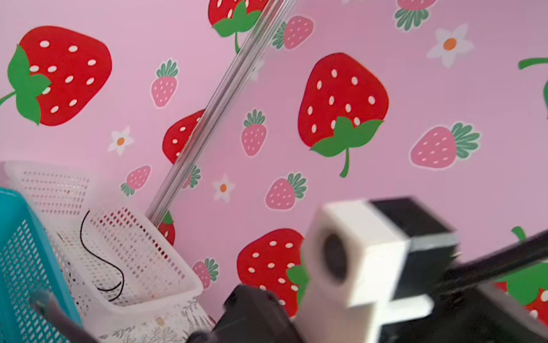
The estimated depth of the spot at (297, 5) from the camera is 0.958 meters.
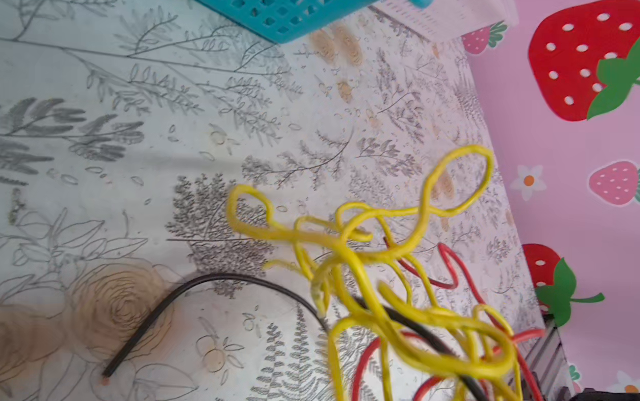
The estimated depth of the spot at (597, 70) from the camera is 0.546 meters.
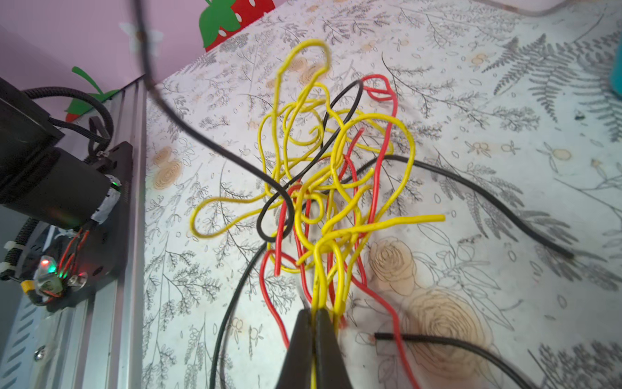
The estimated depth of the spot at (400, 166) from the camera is 0.175 meters.
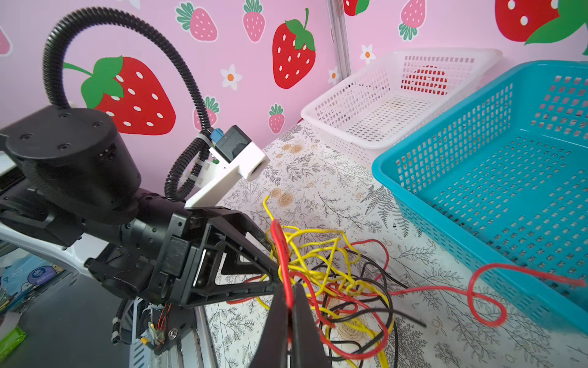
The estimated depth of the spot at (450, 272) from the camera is 0.276 meters.
